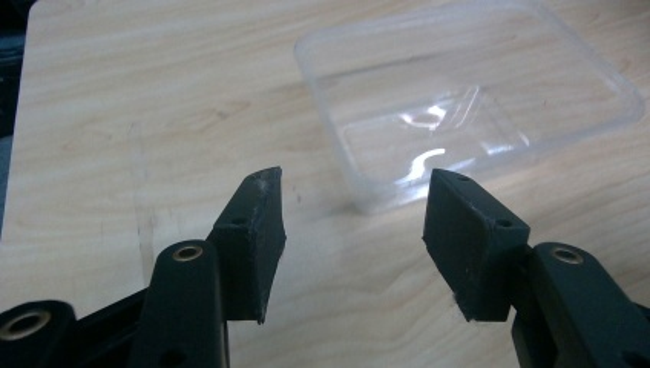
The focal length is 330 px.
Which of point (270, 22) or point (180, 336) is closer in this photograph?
point (180, 336)

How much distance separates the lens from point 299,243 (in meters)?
0.201

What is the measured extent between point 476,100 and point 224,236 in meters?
0.245

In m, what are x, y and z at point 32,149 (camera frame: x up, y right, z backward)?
(0.025, -0.206, -0.233)

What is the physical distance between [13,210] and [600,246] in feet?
1.204

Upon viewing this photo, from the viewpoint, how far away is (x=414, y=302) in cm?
18.4

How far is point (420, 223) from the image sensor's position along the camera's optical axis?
0.682 ft

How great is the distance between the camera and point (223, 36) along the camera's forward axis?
29.5cm

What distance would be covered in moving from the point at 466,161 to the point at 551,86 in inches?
4.41

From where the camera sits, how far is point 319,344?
0.569 ft

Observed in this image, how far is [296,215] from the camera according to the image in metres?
0.210

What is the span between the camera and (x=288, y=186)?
220 millimetres

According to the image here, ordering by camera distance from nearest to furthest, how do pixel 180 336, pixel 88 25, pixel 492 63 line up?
pixel 180 336 < pixel 492 63 < pixel 88 25

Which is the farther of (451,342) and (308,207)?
(308,207)

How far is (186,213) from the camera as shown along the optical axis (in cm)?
20.9

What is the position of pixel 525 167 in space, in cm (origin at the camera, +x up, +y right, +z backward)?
(1.1, 13.9, -22.9)

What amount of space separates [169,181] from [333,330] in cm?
14.1
